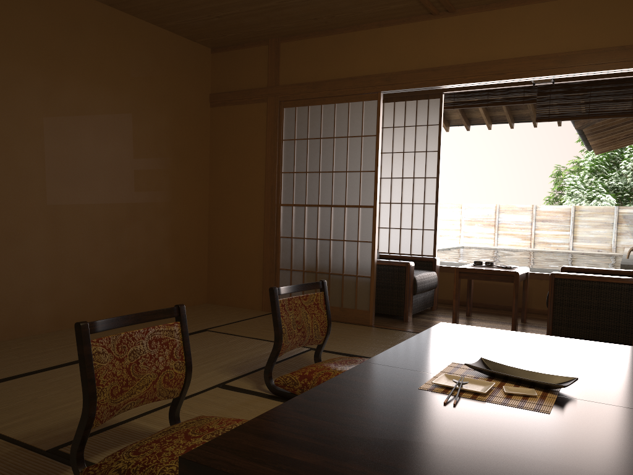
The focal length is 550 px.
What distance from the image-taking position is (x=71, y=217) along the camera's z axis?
13.5 feet

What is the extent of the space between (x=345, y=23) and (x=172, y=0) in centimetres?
138

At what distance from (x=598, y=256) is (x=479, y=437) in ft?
31.2

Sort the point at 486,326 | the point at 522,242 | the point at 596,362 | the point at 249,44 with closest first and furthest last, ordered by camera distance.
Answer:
1. the point at 596,362
2. the point at 486,326
3. the point at 249,44
4. the point at 522,242

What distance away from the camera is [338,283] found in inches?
307

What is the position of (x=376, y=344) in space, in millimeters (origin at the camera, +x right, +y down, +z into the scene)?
(432, 689, 3925)

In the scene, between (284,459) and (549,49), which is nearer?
(284,459)

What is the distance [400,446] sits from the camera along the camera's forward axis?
134 centimetres

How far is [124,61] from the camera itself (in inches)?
175

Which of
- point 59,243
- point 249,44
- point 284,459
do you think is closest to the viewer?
point 284,459

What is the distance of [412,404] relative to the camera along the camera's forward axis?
1643mm

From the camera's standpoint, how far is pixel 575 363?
2.18 meters

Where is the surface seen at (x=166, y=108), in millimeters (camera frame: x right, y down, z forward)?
(-1335, -1245, 4881)

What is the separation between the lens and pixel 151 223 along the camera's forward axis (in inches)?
189

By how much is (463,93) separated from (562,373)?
4.44 m

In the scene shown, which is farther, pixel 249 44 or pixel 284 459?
pixel 249 44

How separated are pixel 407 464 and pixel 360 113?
299 inches

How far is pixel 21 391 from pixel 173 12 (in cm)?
311

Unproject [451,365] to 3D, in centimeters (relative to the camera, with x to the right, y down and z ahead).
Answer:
(51, 45, 208)

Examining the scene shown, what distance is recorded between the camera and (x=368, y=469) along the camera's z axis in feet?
3.97

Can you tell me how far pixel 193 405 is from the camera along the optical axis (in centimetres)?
259

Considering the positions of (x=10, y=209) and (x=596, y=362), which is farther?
(x=10, y=209)

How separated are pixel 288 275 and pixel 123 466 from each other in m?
7.17
